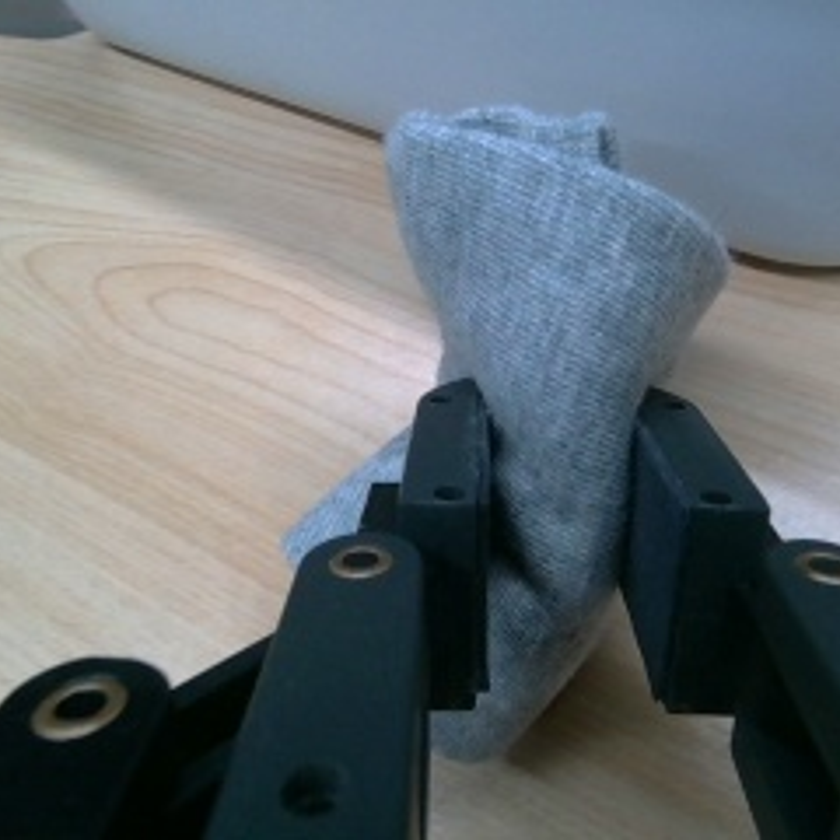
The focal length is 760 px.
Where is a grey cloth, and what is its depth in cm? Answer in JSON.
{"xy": [568, 267], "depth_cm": 7.9}
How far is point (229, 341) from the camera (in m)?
0.172
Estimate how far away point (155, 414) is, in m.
0.164
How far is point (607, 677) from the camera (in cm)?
11.5
